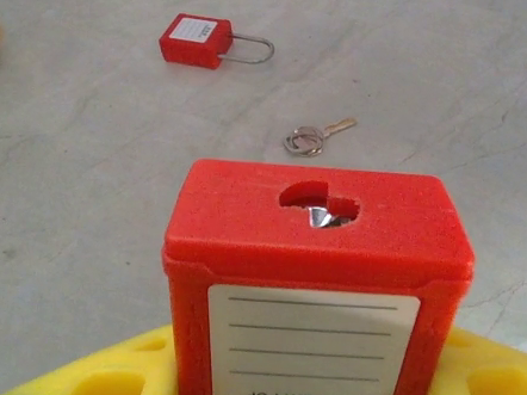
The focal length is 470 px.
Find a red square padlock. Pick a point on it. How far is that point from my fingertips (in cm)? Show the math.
Where the fingertips would meet: pixel (300, 350), depth ~ 9.3 cm
Red square padlock: pixel (320, 279), depth ~ 5.9 cm
Forward = object depth - fingertip depth = 5.9 - 9.3 = -3.4 cm
Right of the fingertips ~ 0.2 cm
Down from the fingertips ~ -2.2 cm
Distance = sqrt(forward**2 + right**2 + down**2) = sqrt((-3.4)**2 + 0.2**2 + (-2.2)**2) = 4.1 cm
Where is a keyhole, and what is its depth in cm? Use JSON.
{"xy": [328, 213], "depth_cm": 6.7}
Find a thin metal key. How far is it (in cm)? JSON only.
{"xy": [307, 139], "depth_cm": 31.3}
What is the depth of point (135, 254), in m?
0.27
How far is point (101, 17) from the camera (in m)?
0.41
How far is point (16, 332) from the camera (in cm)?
24.0
